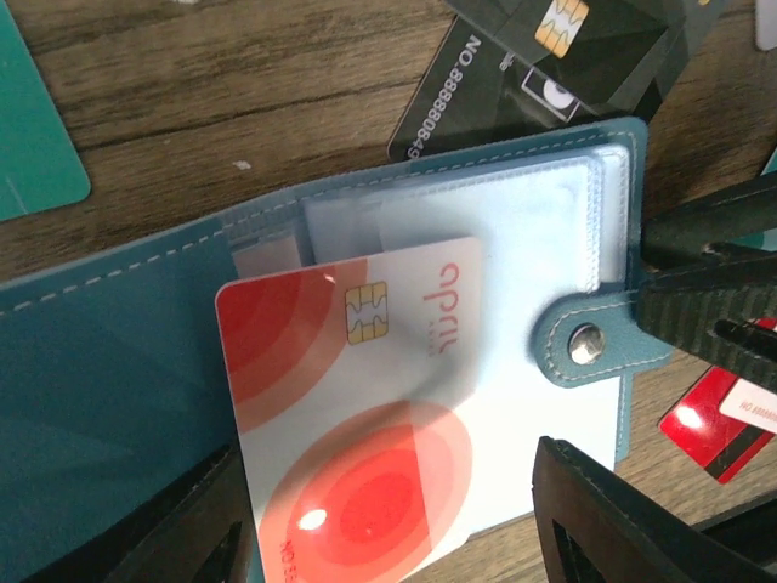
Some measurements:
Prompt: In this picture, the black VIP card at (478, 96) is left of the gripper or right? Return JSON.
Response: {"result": "right"}

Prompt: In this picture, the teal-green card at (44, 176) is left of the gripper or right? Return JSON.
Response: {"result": "left"}

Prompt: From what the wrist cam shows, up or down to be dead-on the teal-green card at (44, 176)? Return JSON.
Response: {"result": "up"}

